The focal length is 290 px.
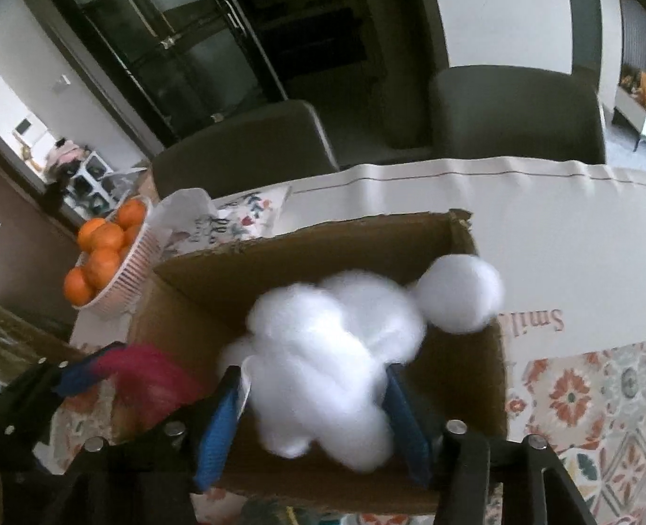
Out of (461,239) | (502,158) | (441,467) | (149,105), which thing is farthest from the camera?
(149,105)

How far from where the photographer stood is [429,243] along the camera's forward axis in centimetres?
16.9

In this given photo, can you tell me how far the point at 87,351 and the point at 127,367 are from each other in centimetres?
48.5

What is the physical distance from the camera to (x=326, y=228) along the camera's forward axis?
0.569 ft

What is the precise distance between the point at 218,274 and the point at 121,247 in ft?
1.140

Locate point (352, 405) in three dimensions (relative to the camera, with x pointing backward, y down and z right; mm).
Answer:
(-97, 52, 11)

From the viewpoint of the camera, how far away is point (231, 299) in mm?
246

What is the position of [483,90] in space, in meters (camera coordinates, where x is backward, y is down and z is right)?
(-0.358, -0.286, 0.258)

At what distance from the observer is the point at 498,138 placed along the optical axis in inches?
15.28

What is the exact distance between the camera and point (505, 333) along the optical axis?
0.242 metres

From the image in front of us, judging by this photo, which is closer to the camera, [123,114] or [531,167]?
[531,167]

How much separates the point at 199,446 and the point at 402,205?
0.359 meters

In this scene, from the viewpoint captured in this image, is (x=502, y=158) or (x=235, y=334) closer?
(x=235, y=334)

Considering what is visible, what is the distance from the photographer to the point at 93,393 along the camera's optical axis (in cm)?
35.1

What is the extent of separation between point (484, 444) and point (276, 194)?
0.383 metres

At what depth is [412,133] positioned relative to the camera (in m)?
1.451

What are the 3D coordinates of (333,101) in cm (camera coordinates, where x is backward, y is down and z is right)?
(-147.5, -91.7, 6.6)

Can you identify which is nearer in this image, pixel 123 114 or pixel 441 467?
pixel 441 467

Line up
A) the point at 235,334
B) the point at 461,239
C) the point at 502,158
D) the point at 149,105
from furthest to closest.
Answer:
the point at 149,105, the point at 502,158, the point at 235,334, the point at 461,239

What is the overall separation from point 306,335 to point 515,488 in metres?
0.090

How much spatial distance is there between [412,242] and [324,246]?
5.4cm

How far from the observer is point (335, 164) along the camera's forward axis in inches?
17.74

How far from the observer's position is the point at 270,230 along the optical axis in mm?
373
